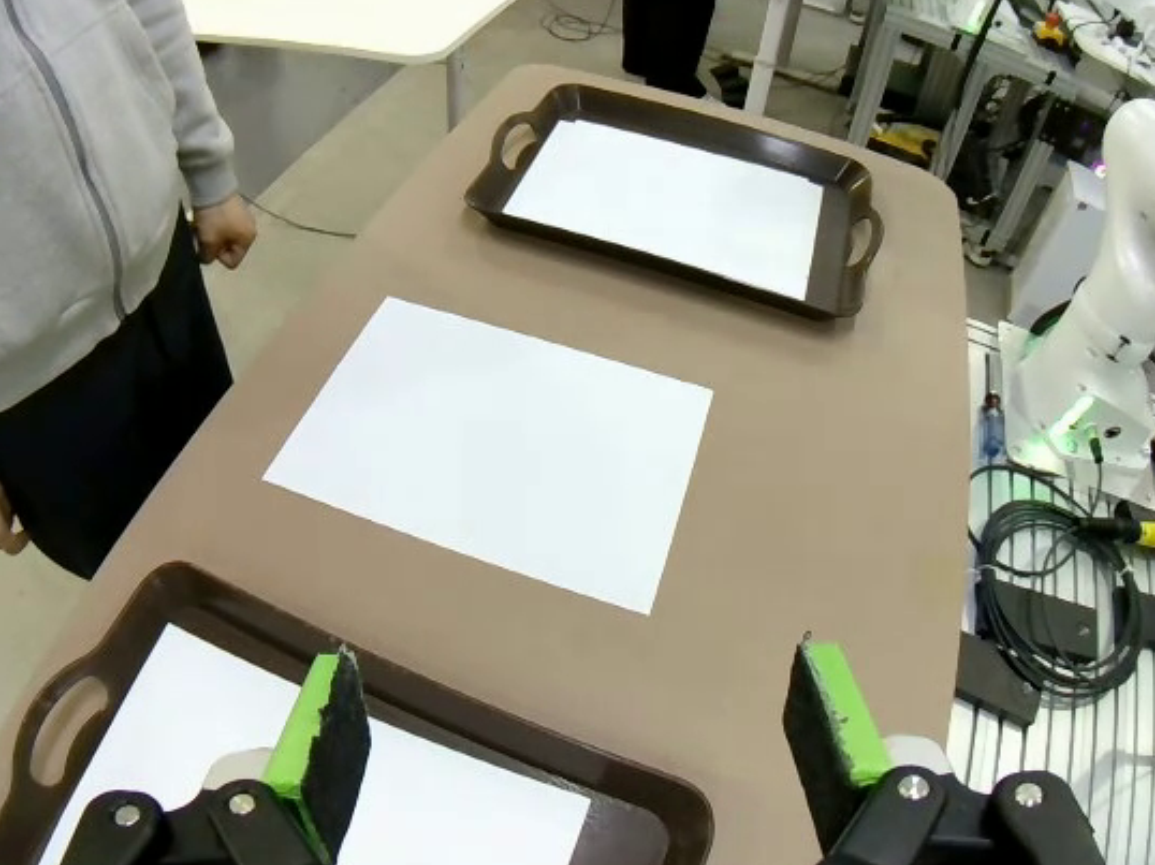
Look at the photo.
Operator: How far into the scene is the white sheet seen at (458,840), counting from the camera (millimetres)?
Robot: It's roughly 401 millimetres from the lens.
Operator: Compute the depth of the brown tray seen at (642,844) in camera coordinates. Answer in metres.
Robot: That's 0.407 metres.
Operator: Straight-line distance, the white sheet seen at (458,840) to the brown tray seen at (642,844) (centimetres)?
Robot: Around 10.7 centimetres.
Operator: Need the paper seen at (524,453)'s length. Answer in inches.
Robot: It measures roughly 11.6 inches.
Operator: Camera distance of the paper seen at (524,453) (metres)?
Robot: It's roughly 0.577 metres from the lens.
